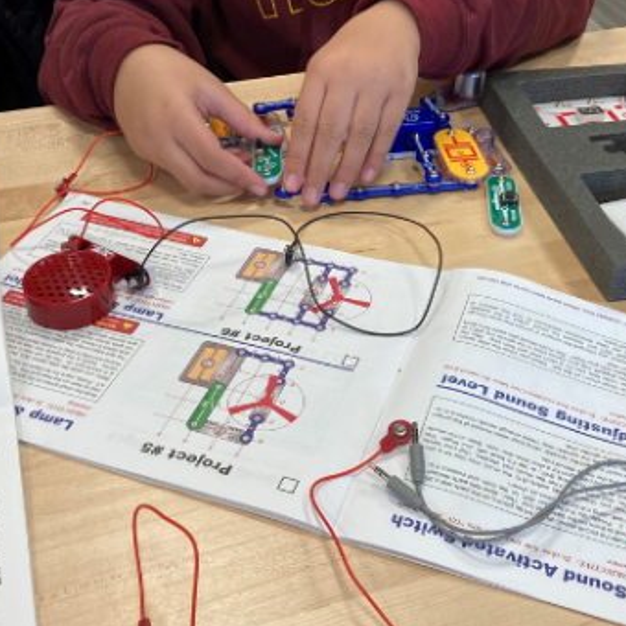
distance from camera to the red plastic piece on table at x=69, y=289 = 64 centimeters
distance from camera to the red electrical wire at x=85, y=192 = 73 centimeters
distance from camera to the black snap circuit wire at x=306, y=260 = 68 centimeters
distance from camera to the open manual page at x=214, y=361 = 61 centimeters
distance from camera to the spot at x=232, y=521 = 55 centimeters
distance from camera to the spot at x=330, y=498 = 55 centimeters
